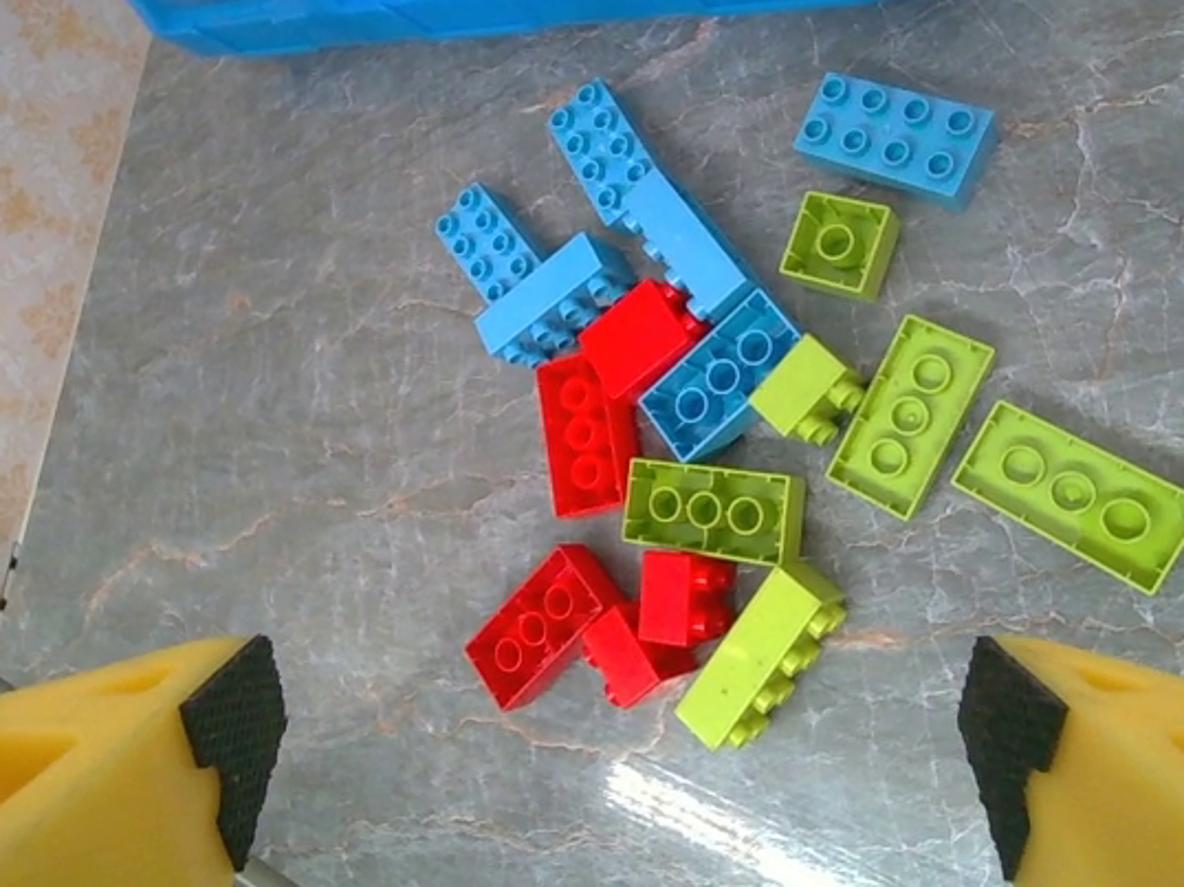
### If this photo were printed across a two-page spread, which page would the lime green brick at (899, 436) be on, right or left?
right

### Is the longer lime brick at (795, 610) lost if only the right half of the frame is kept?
no

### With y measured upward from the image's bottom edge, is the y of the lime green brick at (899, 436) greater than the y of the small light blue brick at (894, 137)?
no

